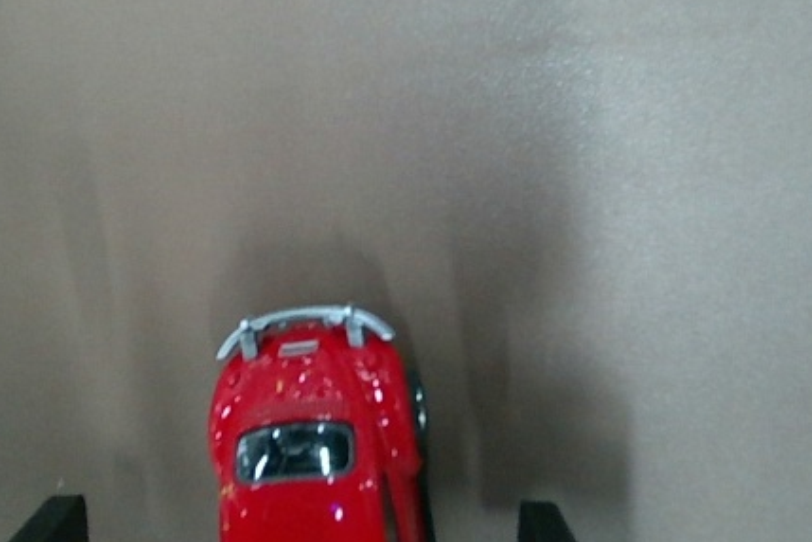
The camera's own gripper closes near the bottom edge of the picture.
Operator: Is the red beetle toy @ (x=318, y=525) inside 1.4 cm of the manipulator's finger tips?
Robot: no
